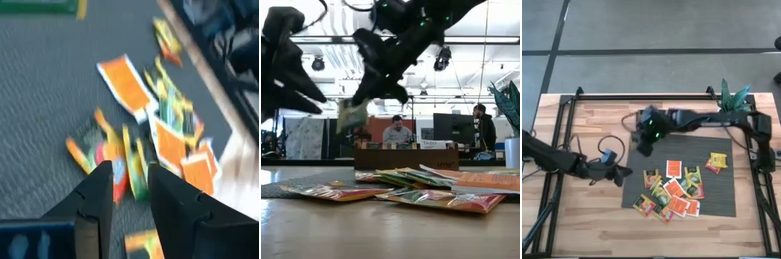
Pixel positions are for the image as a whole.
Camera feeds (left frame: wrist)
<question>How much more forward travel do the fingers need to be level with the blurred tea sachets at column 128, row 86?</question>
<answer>About 0.204 metres along the axis.</answer>
